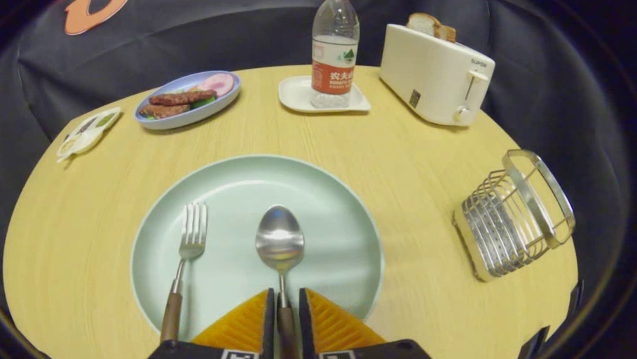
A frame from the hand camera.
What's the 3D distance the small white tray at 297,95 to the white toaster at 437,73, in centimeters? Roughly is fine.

roughly 24 cm

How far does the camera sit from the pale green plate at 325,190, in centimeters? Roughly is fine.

roughly 21 cm

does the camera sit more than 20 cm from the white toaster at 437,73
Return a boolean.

true

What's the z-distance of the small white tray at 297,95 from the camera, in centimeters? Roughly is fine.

roughly 37 cm

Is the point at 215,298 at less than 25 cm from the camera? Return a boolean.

true

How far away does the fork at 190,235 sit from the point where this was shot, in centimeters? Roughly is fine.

roughly 17 cm

